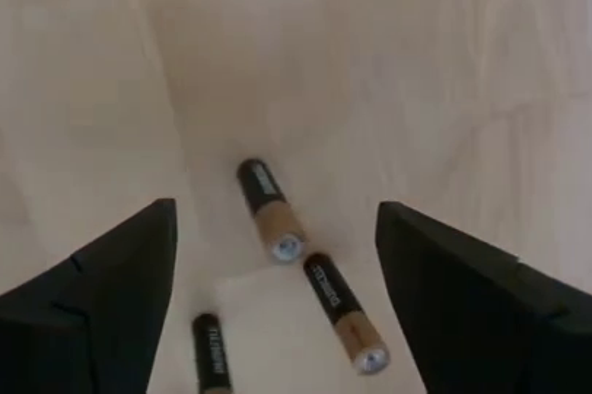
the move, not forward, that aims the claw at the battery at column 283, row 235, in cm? Right: 0.0 centimeters; down: 0.2 centimeters.
